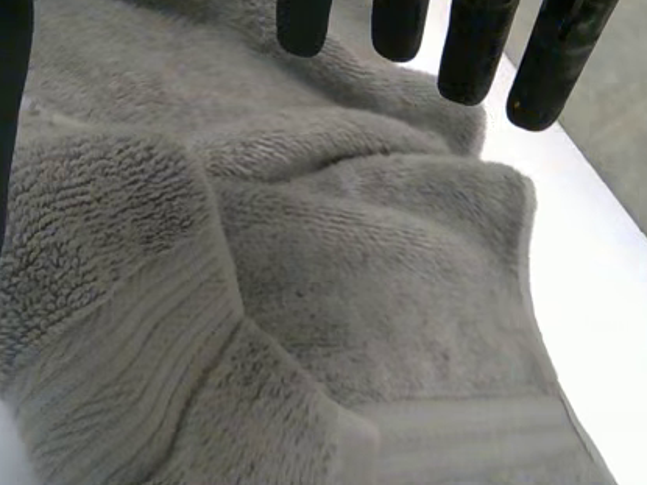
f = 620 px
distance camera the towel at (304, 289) 243 mm
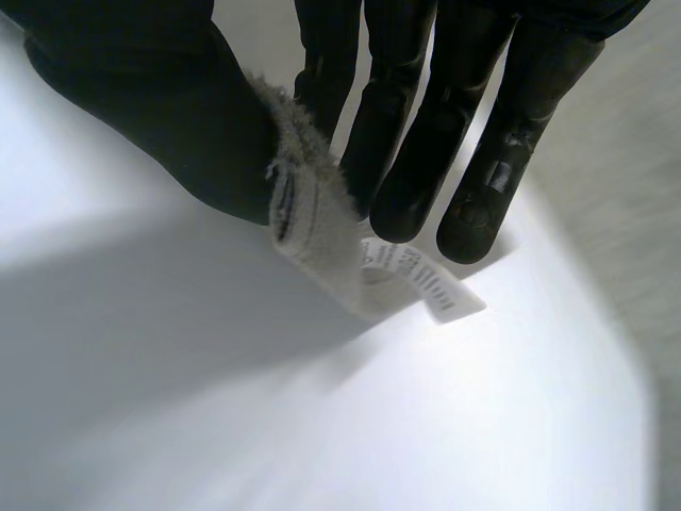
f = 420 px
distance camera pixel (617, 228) 557 mm
